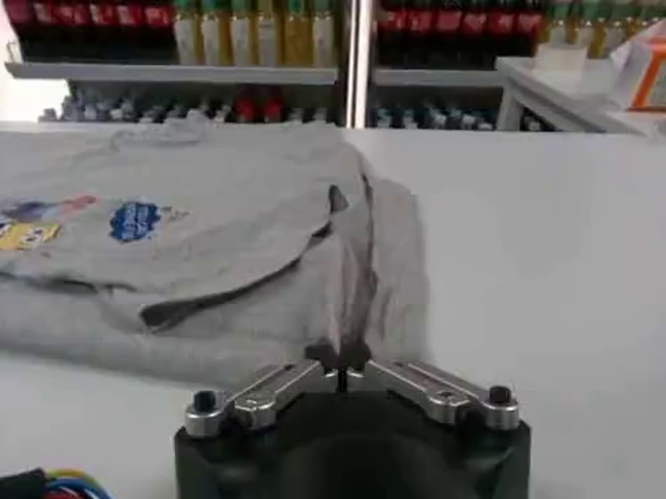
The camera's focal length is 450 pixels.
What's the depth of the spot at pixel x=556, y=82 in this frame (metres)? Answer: 0.841
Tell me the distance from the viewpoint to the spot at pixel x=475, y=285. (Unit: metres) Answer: 0.283
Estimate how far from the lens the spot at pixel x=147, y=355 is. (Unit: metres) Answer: 0.222
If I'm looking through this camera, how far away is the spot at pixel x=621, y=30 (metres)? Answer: 1.170
